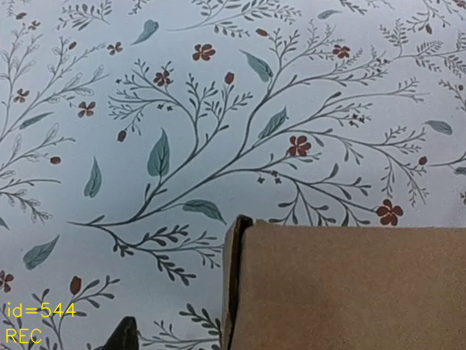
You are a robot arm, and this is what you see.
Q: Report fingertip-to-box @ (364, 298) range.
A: 52 millimetres
